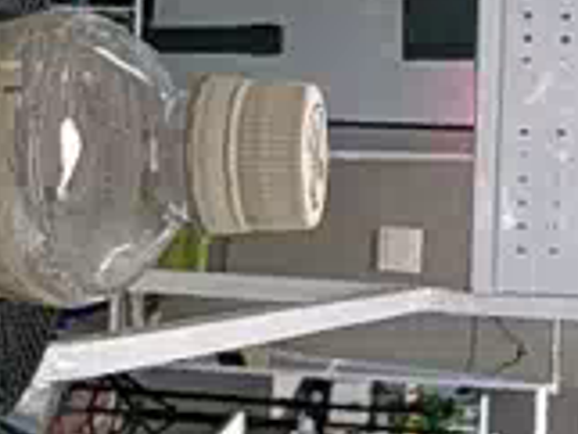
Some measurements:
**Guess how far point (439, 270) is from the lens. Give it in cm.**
approx. 214.9 cm

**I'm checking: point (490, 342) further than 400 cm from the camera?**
no

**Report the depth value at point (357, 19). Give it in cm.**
approx. 221.2 cm

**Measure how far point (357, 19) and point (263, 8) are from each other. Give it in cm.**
approx. 28.0 cm

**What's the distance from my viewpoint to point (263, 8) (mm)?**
approx. 2269 mm

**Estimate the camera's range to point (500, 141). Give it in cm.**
approx. 52.2 cm

